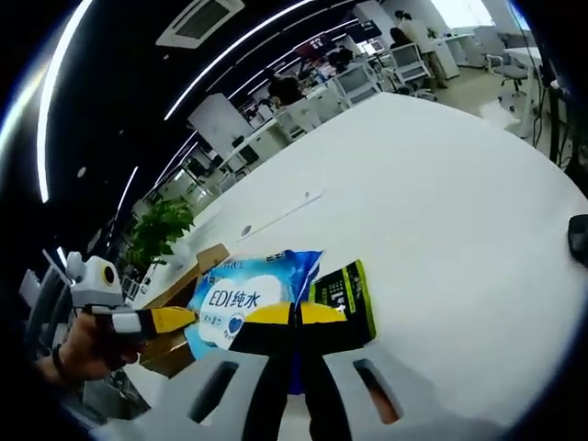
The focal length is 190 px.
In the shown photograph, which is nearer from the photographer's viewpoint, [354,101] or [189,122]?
[354,101]

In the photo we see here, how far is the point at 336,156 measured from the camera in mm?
530

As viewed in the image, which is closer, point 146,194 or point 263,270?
point 263,270

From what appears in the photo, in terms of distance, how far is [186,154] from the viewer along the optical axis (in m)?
5.337

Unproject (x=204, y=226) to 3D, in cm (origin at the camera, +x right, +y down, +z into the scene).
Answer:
(-47.2, 4.8, 93.5)

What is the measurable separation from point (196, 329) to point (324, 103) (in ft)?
9.439

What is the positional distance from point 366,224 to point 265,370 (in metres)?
0.279

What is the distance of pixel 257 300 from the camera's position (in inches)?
5.23

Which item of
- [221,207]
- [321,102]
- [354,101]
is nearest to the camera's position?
[221,207]

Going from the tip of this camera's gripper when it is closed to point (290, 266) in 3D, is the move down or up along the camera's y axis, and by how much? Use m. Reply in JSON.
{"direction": "up", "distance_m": 0.020}

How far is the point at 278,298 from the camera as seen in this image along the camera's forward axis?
0.409 ft

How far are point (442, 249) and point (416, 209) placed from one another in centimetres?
8.3

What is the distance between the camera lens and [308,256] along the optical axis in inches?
5.26

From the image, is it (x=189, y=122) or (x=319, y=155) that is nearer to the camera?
(x=319, y=155)

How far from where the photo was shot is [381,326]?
17.5cm

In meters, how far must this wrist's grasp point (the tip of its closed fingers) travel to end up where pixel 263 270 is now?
0.046

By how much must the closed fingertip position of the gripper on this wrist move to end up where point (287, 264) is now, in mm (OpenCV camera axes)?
(-17, -21, 13)

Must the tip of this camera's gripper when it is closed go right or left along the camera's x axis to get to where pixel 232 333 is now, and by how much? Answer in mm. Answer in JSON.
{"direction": "left", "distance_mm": 58}

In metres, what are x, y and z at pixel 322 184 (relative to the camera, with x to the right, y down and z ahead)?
(0.067, -0.082, 0.471)

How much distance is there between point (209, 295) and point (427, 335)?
226 millimetres

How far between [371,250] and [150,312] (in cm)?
28.6

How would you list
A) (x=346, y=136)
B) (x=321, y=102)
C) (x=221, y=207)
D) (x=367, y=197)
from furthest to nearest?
1. (x=321, y=102)
2. (x=221, y=207)
3. (x=346, y=136)
4. (x=367, y=197)

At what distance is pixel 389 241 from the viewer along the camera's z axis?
248 millimetres

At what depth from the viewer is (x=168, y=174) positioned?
532.2cm

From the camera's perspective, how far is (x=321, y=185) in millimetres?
470

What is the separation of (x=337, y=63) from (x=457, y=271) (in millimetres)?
2326

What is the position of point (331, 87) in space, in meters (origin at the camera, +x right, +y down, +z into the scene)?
(0.527, -1.883, 2.324)
